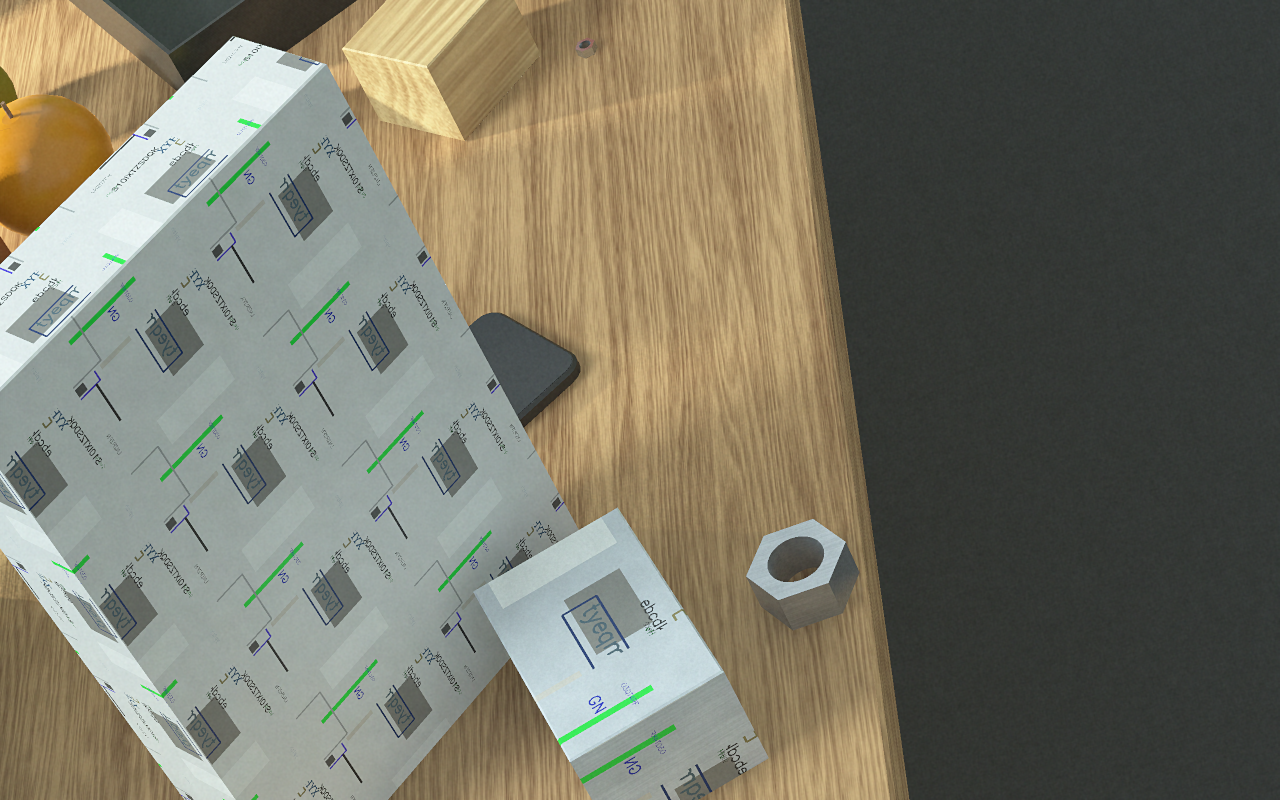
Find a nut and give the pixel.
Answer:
(586,48)

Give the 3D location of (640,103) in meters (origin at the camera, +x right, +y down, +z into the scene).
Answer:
(0.000, -0.151, 1.610)

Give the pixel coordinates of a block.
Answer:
(441, 61)

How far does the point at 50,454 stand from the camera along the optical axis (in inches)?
45.38

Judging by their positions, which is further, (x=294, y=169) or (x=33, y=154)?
(x=33, y=154)

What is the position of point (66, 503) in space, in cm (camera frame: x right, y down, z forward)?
(-21.1, 3.8, 116.4)

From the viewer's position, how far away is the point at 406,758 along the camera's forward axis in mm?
1338

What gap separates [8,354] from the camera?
3.742 ft

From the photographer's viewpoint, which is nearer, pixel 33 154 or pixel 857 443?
pixel 857 443

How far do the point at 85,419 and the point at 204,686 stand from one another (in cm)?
13.6

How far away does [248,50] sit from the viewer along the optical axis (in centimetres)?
122.3

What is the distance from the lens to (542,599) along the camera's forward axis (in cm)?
130.4

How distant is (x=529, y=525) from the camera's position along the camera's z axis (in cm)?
135.5

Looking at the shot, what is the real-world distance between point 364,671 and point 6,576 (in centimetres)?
29.4

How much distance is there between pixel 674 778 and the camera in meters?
1.265

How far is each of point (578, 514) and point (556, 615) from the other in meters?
0.129

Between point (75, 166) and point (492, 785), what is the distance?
19.76 inches

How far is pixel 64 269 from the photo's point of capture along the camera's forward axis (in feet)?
3.821

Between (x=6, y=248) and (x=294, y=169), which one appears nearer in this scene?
(x=294, y=169)
